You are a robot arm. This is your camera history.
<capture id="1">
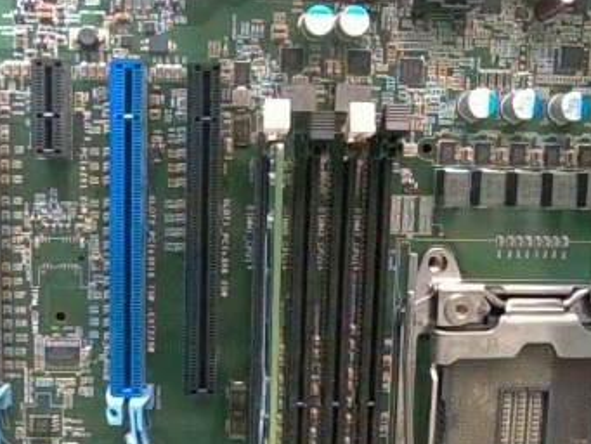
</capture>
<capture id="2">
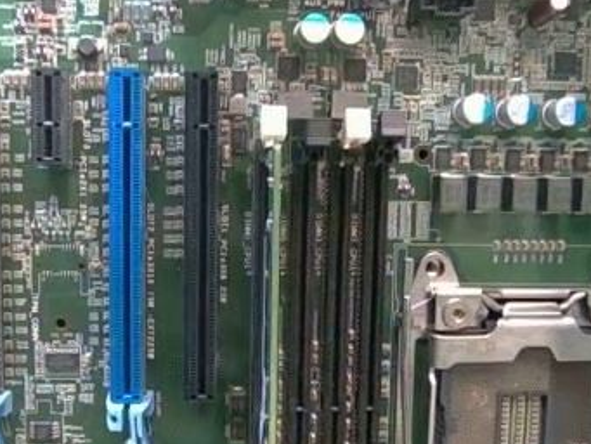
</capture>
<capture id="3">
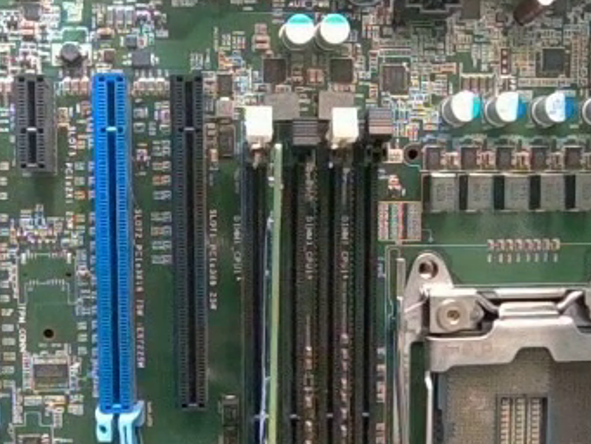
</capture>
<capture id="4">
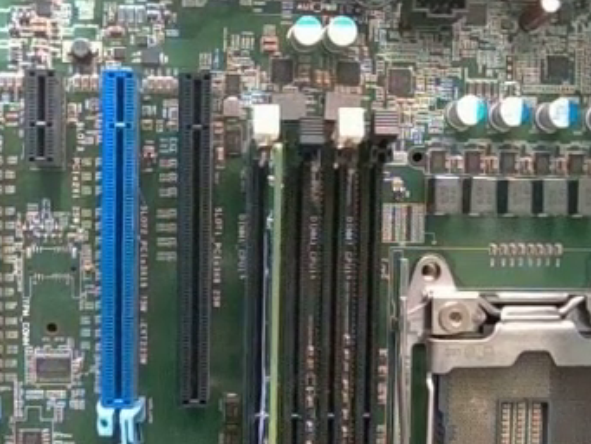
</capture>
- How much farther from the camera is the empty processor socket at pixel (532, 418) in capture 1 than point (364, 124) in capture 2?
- 2.9 cm.
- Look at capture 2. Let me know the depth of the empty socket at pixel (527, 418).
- Around 20.8 cm.
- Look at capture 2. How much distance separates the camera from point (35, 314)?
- Around 18.8 cm.
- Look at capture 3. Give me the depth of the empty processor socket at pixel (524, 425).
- Around 20.3 cm.
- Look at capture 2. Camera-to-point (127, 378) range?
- Around 18.5 cm.
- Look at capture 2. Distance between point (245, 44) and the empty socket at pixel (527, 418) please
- Around 13.8 cm.
